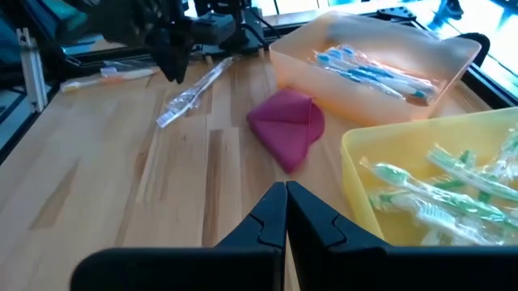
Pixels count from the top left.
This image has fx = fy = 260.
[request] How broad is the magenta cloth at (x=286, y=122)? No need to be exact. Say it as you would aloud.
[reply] four inches
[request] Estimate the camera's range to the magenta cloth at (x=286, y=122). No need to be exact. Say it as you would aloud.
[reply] fifteen inches
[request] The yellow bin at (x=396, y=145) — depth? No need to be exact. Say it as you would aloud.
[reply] eleven inches
